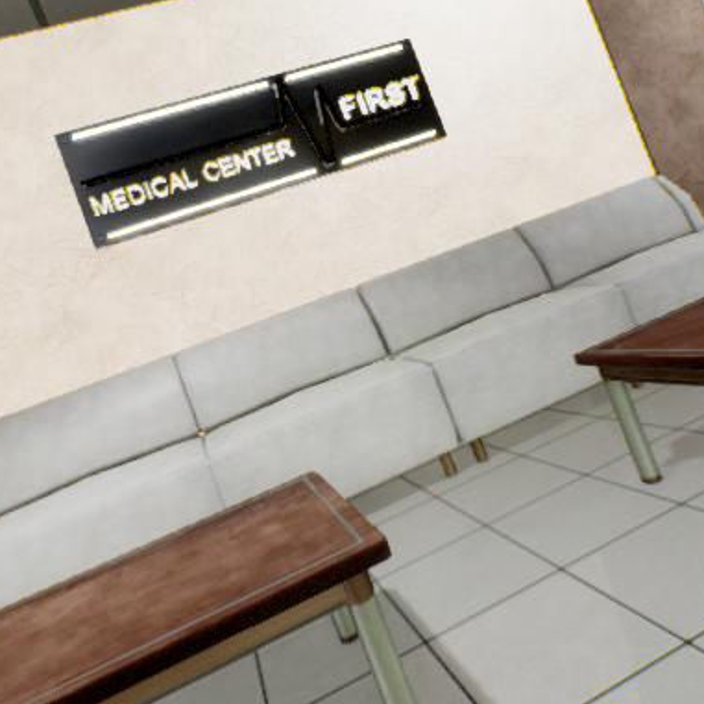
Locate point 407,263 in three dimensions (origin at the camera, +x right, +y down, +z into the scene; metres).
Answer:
(0.37, -0.63, 4.04)

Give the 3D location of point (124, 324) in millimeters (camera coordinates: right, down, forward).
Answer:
(-1403, -183, 3546)

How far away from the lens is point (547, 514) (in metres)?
2.43

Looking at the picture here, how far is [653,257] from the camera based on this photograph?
367cm

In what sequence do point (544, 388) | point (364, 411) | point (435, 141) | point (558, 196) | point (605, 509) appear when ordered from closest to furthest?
point (605, 509) < point (364, 411) < point (544, 388) < point (435, 141) < point (558, 196)

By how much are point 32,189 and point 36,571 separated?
2173 millimetres

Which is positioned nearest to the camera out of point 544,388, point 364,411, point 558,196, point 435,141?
point 364,411

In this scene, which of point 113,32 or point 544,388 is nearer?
point 544,388

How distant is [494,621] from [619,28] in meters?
4.51

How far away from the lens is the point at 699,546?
190 cm

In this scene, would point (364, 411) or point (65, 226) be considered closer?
point (364, 411)

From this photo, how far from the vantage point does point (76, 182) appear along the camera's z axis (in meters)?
3.41

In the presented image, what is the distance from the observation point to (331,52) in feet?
12.8

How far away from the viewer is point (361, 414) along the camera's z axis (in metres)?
2.99

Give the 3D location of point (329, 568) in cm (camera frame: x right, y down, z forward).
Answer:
(-5, 45, 132)

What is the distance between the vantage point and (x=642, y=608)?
173 cm

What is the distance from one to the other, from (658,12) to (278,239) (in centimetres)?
361

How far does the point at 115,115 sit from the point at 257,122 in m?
0.90

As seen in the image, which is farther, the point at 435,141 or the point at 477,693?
the point at 435,141

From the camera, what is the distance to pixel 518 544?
229 centimetres

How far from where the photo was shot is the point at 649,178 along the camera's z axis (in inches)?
173

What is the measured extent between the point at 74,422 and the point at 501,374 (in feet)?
7.69

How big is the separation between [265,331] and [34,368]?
4.52 feet
